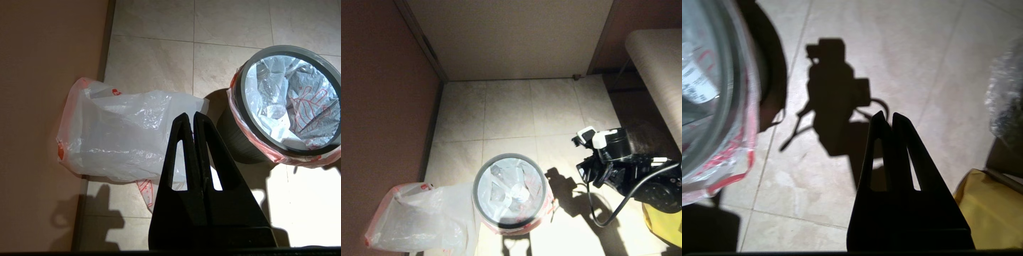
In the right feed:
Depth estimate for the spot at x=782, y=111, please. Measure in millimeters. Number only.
492
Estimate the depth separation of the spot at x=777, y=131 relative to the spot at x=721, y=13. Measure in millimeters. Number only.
297
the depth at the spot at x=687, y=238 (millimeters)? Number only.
524
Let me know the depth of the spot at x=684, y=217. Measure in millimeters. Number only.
514
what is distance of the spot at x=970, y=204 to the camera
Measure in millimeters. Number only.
518
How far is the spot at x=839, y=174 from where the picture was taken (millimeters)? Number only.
534
